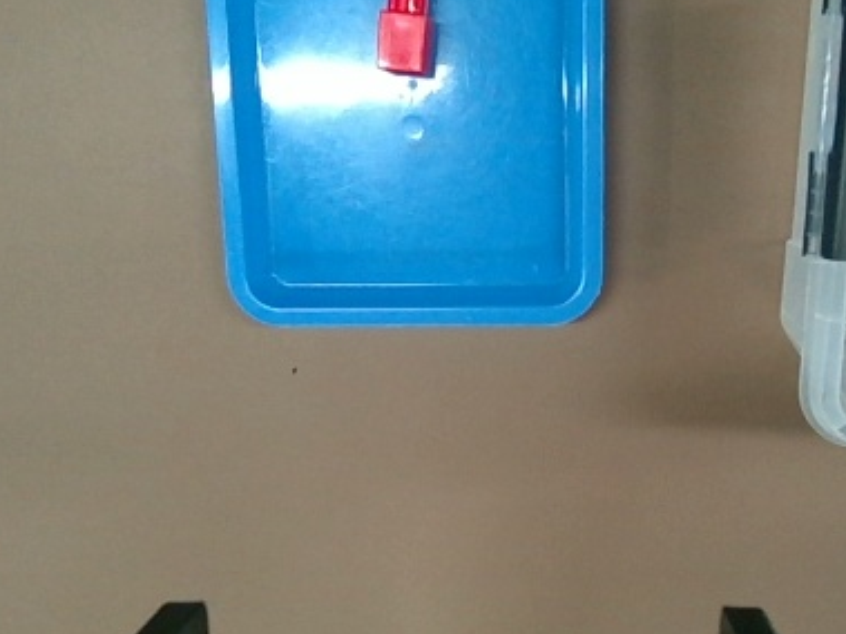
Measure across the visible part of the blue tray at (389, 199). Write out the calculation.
Real size ≈ 26.1 cm
Edge pixels: (213, 70), (601, 65)
Apparent size = √((601 - 213)² + (70 - 65)²) = 388 px
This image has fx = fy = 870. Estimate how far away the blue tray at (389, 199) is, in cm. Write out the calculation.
Distance from the camera = focal length × real size / apparent size = 870 × 26.1 / 388 = 58.5 cm
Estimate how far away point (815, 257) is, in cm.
45.4
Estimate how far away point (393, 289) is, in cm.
63.1
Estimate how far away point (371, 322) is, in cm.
61.2
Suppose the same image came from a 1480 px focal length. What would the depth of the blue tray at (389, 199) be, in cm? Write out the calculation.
Distance from the camera = focal length × real size / apparent size = 1480 × 26.1 / 388 = 99.6 cm
